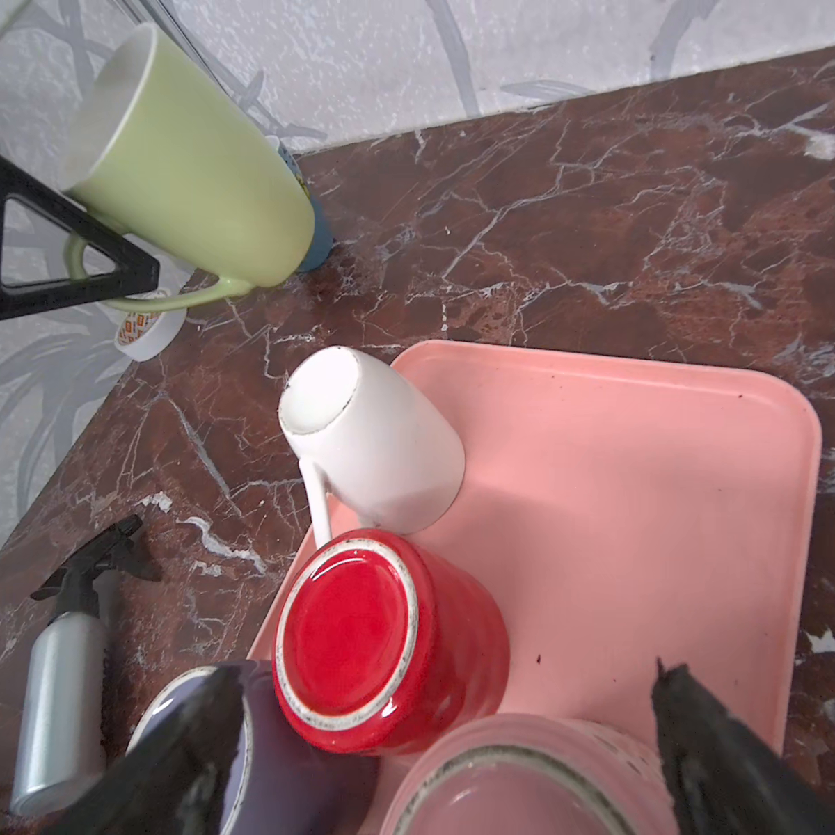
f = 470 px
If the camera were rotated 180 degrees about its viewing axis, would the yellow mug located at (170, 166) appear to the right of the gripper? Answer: Yes
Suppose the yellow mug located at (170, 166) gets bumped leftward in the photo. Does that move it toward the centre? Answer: No
